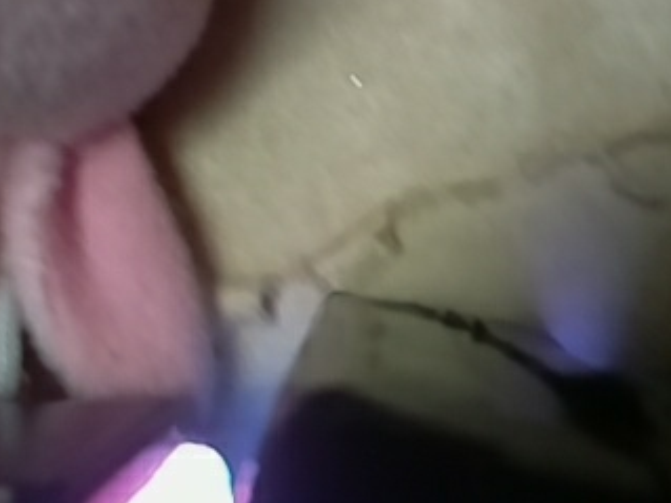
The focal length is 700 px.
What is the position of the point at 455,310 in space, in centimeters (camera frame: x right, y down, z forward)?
(1.1, 0.5, 6.3)

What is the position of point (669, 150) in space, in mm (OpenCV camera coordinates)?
(29, -9, 59)

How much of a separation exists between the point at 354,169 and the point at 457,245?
0.012 m

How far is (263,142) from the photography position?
66 mm

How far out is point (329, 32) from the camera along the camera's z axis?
0.064m

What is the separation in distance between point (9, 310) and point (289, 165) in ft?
0.094

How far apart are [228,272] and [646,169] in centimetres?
4.0

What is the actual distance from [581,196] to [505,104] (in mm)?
11

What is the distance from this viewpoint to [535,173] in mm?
61

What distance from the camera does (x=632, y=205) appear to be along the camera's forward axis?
6.0 cm

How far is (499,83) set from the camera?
0.201ft

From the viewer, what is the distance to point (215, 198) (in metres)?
0.067

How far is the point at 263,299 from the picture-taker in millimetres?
67

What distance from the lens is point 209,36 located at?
66 millimetres

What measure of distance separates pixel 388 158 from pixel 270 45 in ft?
0.051

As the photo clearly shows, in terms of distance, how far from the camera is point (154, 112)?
0.067 metres

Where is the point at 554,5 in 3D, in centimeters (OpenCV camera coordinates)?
(1.9, -2.2, 6.0)
